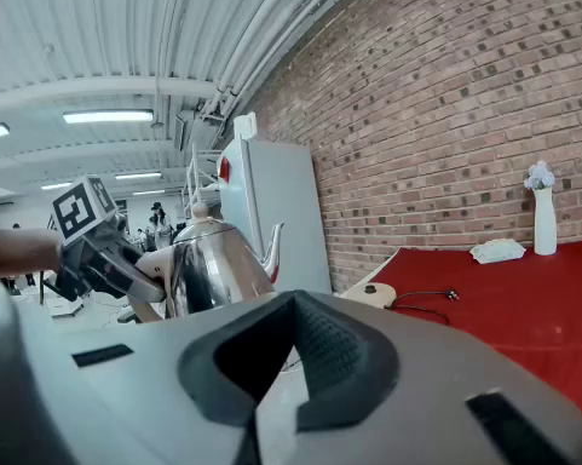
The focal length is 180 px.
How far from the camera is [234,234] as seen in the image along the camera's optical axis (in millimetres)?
241

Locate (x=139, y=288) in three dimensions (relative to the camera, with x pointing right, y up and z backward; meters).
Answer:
(-0.197, -0.080, -0.200)

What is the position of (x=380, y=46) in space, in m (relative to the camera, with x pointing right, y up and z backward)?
(0.528, 1.046, -0.659)

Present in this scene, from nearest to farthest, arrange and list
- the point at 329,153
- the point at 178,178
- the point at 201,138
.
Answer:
the point at 329,153
the point at 201,138
the point at 178,178

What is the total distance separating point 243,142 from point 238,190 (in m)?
0.28

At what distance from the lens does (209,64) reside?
61.05 inches

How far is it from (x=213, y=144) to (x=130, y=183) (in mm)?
2375

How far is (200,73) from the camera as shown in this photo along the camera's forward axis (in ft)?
5.45

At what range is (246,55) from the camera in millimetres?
1418

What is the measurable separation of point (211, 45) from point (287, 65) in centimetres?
95.9

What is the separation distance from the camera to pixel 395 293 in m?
0.51

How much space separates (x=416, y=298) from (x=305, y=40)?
192.3 cm

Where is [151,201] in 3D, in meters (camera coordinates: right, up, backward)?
(-3.380, 0.646, -3.764)

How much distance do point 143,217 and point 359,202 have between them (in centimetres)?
469.0

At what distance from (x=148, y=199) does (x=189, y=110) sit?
258.5 cm

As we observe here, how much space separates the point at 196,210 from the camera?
0.788 ft

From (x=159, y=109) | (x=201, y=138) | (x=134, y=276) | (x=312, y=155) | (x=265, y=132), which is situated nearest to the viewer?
(x=134, y=276)

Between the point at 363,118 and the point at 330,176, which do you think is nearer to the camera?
the point at 363,118

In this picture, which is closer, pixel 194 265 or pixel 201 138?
pixel 194 265

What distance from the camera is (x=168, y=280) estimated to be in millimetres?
223

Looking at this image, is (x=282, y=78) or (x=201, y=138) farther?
(x=201, y=138)

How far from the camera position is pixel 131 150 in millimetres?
2944

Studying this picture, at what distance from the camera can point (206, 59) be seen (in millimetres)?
1459
